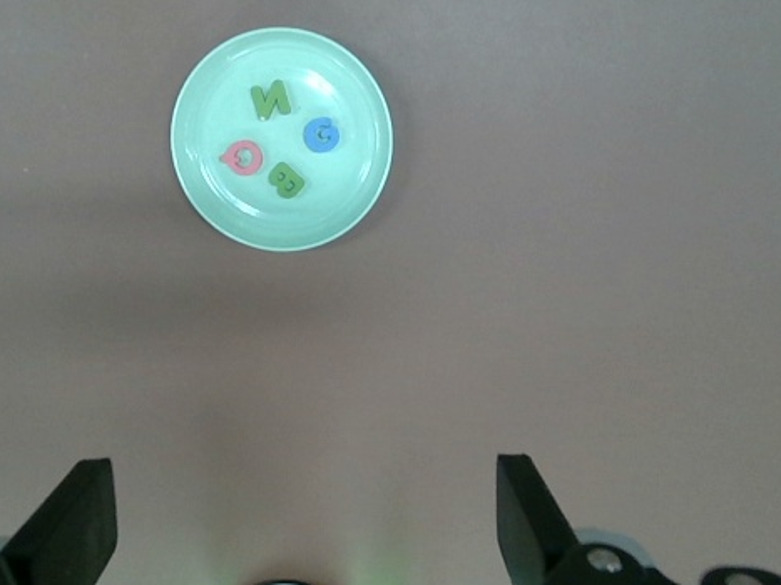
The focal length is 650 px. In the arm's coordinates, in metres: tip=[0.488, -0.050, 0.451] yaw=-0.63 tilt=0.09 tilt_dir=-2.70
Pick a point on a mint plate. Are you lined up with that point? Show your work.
Mint plate: at (350, 188)
Spot straight below the gripper: (352, 204)
Error right in the image ≈ -0.001 m
Error up in the image ≈ 0.015 m
Image right, in the arm's axes = (cos(yaw), sin(yaw)) = (cos(-0.63), sin(-0.63)) = (0.808, -0.589)
Image up, in the arm's axes = (-sin(yaw), cos(yaw)) = (0.589, 0.808)
Move = error right × image right + error up × image up = -0.001 × (0.808, -0.589) + 0.015 × (0.589, 0.808) = (0.008, 0.013) m
New position = tip + move = (0.488, -0.050) + (0.008, 0.013) = (0.496, -0.037) m
Distance to move = √(0.008² + 0.013²) = 0.015 m
Lined up (within 0.02 m)? 0.015 < 0.02, so yes
